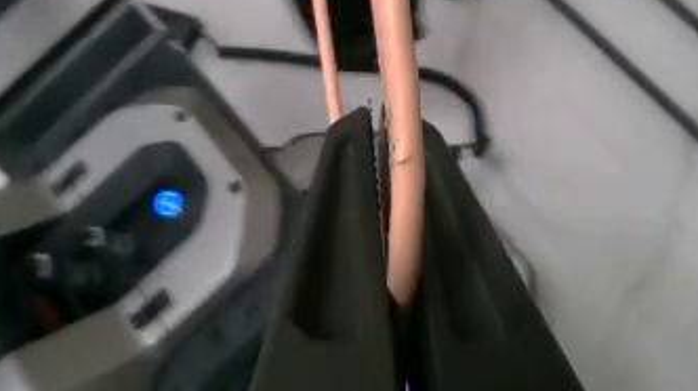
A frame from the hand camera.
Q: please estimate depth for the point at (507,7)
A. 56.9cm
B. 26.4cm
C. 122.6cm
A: C. 122.6cm
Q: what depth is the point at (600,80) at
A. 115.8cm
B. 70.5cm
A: A. 115.8cm
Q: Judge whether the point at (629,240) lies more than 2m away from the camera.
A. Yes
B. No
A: B. No
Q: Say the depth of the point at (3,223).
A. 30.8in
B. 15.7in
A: B. 15.7in
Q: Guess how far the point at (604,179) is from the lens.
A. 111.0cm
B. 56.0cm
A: A. 111.0cm
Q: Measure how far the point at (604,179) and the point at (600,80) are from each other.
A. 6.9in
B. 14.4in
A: A. 6.9in
